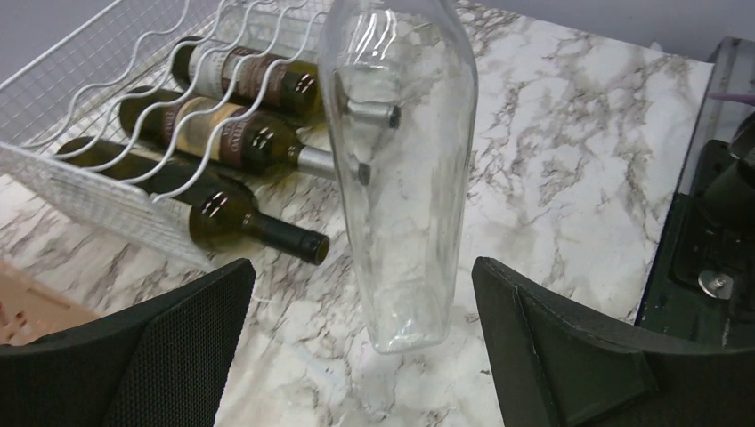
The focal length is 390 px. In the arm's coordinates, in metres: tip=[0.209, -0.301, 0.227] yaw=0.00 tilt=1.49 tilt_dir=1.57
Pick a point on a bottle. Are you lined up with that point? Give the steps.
Bottle: pixel (213, 208)
Where the gripper would land if lowered vertically: (387, 386)
Offset right in the picture ≈ -0.150 m
Offset up in the picture ≈ 0.138 m
Picture right, in the arm's axes = (cos(yaw), sin(yaw)) = (cos(0.00), sin(0.00)) = (1.000, 0.000)
Picture up, in the arm's axes = (-sin(yaw), cos(yaw)) = (0.000, 1.000)
Move = offset right × picture right + offset up × picture up = -0.150 × (1.000, 0.000) + 0.138 × (0.000, 1.000) = (-0.150, 0.138) m
Target = tip + move = (0.209, -0.301) + (-0.150, 0.138) = (0.059, -0.163) m
Length of the move = √((-0.150)² + 0.138²) = 0.204 m
Lined up (within 0.02 m)? 0.204 ≥ 0.02, so no
